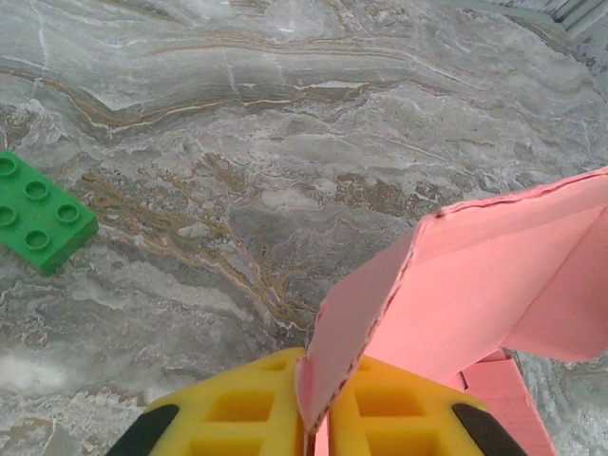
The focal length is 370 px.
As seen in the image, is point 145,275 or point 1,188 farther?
point 145,275

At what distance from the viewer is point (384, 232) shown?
0.862ft

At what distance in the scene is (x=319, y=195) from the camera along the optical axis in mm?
250

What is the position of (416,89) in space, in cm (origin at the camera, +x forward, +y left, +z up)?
(33.6, -9.8, 12.6)

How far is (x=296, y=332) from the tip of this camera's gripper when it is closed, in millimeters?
121

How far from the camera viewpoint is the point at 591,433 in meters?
0.279

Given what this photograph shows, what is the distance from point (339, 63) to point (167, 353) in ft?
0.824

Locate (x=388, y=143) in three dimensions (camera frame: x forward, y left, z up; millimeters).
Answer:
(296, -63, 67)

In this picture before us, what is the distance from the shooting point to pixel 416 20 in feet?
1.235

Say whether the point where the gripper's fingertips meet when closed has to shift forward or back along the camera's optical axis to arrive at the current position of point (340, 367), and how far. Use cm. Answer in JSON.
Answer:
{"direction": "back", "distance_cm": 2.8}

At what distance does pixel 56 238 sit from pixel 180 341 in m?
0.073

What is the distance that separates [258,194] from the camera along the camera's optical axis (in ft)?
0.760

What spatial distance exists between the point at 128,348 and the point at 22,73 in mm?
157

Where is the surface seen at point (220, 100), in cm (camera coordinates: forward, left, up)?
(24.4, 5.8, 8.4)

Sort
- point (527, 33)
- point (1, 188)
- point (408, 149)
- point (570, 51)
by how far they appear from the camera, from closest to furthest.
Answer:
point (1, 188) < point (408, 149) < point (527, 33) < point (570, 51)

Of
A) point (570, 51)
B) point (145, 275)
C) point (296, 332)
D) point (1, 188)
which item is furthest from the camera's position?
point (570, 51)

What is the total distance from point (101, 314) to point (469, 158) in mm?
308

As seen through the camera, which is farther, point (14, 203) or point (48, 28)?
point (48, 28)

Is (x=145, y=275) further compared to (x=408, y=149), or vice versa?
(x=408, y=149)

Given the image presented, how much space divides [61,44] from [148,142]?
0.249ft

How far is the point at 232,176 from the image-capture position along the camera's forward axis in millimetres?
228

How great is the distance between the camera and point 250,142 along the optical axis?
0.795 ft

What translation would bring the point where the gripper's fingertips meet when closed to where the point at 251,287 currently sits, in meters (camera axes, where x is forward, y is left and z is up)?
(0.116, 0.033, 0.002)

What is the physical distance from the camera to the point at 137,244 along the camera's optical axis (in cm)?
19.2

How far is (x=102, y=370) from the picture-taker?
16.7 centimetres

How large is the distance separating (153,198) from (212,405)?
0.531 ft

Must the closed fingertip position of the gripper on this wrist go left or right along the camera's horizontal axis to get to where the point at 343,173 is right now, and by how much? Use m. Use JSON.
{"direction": "right", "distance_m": 0.023}
